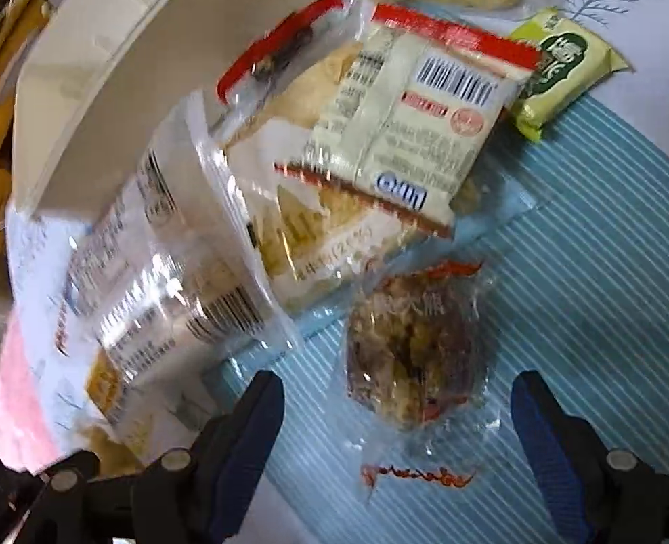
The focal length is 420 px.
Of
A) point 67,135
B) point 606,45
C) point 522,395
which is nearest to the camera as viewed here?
point 522,395

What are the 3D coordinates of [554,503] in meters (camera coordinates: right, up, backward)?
(0.045, -0.051, -0.070)

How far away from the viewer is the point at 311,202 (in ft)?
0.537

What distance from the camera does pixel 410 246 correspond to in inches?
6.43

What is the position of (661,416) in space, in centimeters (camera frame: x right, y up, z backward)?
(11.8, -5.5, -11.1)

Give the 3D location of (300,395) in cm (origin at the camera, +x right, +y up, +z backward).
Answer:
(-1.6, -5.5, -18.1)

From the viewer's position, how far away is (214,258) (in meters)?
0.152

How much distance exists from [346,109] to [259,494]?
7.13 inches

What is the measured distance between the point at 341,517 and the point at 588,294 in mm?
142

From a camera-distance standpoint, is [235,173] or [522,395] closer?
[522,395]

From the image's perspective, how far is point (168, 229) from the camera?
0.487 ft

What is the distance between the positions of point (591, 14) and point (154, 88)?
23.0 cm

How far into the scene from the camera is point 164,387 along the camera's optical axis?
0.206 m

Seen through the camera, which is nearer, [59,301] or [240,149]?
[240,149]

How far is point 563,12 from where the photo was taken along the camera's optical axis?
146mm

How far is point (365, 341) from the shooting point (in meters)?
0.146

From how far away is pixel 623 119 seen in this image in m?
0.130

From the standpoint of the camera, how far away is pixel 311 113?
0.539 feet

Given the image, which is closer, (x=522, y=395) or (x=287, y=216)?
(x=522, y=395)

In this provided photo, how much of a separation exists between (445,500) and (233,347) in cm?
11.3

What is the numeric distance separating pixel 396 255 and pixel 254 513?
150 mm

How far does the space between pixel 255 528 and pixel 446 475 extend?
0.358 feet

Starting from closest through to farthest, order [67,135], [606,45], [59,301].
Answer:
1. [606,45]
2. [67,135]
3. [59,301]
